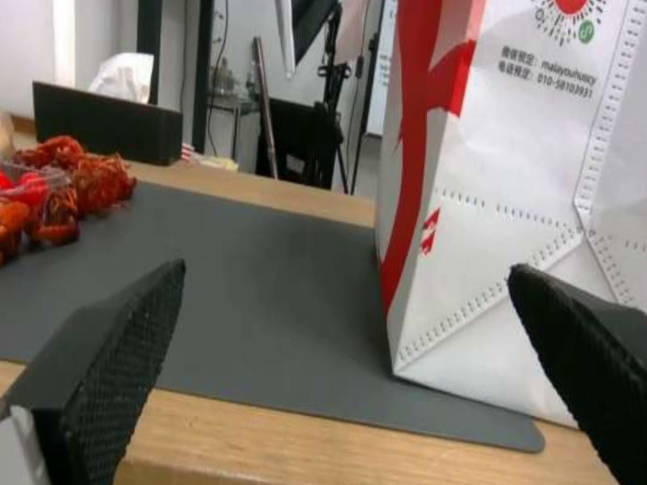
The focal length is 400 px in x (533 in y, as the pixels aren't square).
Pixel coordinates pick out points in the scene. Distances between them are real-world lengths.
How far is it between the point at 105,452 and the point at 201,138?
1.500 metres

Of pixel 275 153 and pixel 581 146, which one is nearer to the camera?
pixel 581 146

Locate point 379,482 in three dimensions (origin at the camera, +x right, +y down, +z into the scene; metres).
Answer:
(0.025, 0.081, 0.177)

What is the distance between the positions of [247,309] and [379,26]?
244.4 centimetres

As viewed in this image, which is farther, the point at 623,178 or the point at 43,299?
the point at 43,299

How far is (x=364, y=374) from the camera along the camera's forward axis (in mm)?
247

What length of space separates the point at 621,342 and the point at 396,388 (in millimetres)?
165

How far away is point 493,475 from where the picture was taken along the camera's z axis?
19.1 centimetres

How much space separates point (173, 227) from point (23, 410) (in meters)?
0.388

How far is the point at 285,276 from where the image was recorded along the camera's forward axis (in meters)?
0.368

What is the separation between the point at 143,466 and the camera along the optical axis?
166 millimetres

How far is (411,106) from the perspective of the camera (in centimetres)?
28.0

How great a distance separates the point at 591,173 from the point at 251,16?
275.8 cm

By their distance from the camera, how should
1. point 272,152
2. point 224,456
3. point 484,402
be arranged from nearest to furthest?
point 224,456
point 484,402
point 272,152

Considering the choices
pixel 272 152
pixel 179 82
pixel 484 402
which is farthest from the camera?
pixel 272 152

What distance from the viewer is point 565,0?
0.207 m

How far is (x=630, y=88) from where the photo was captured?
21.2 centimetres

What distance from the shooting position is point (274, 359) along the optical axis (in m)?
0.246

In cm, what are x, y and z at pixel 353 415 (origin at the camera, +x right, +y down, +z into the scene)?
(1.6, 7.0, 21.3)

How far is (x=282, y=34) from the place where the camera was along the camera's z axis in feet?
4.041

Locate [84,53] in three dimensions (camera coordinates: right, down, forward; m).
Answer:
(-0.480, -0.286, 0.785)

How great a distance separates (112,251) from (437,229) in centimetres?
28.4

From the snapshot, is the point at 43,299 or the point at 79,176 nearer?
the point at 43,299
